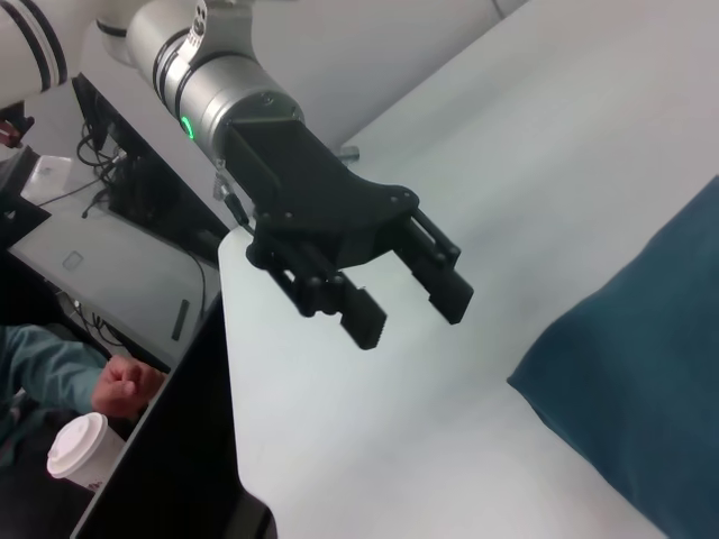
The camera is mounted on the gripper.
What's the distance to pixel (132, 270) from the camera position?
Approximately 1.613m.

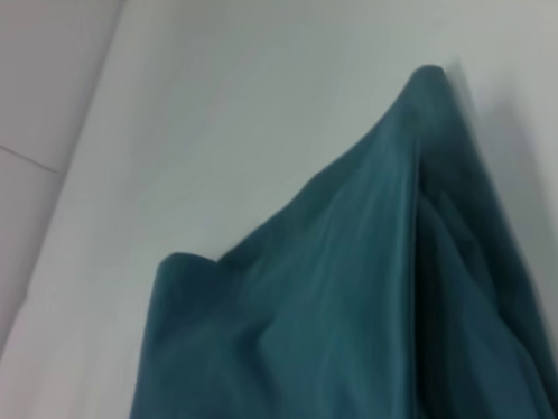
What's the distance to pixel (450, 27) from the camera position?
Approximately 0.398m.

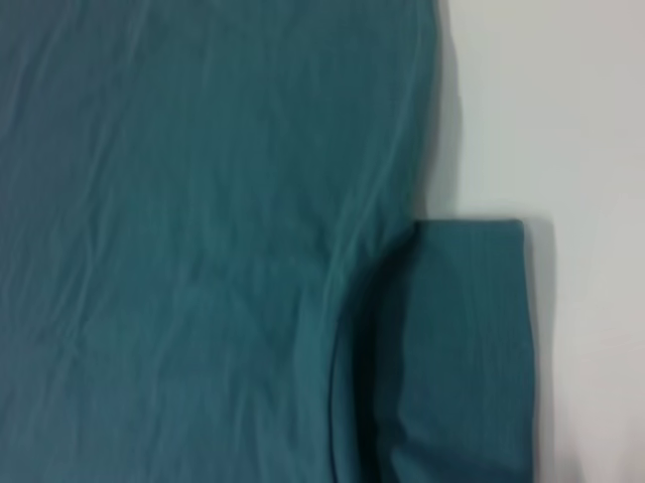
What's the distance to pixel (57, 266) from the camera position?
Approximately 0.421m.

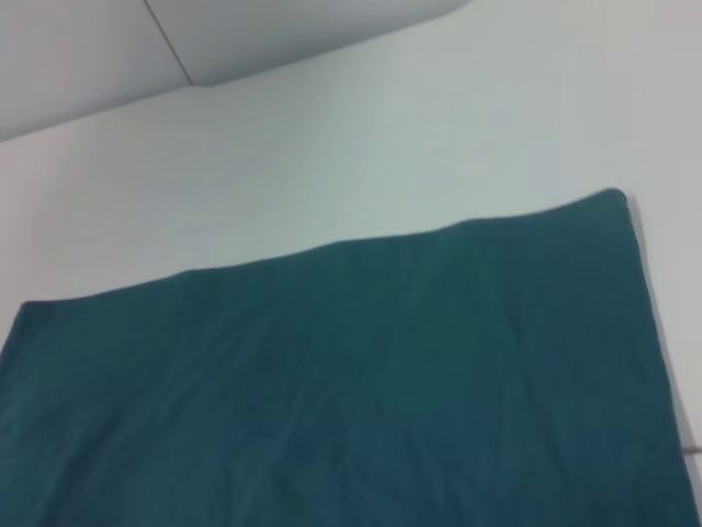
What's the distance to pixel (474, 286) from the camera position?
Approximately 0.449m.

